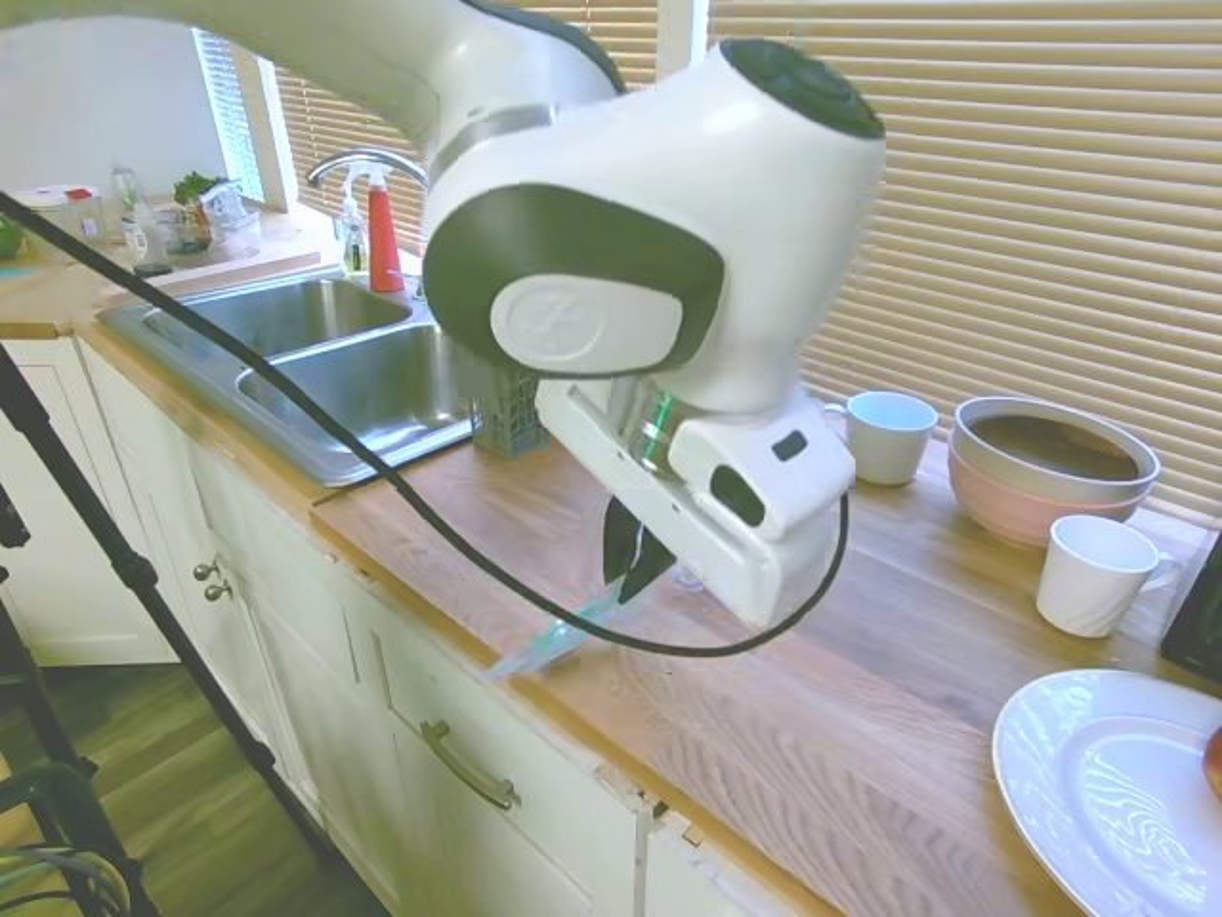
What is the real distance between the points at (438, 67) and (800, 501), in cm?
24.7
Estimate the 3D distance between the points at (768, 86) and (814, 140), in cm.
2.3
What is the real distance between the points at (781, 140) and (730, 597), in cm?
23.4
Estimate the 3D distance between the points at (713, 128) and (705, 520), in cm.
20.2
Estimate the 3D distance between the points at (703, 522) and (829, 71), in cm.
21.5
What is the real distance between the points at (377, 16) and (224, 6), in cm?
5.5
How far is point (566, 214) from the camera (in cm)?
24.7
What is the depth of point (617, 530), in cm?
47.1
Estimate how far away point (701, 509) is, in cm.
39.1
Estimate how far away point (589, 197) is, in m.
0.250
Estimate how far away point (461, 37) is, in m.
0.313
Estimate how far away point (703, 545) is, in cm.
39.8
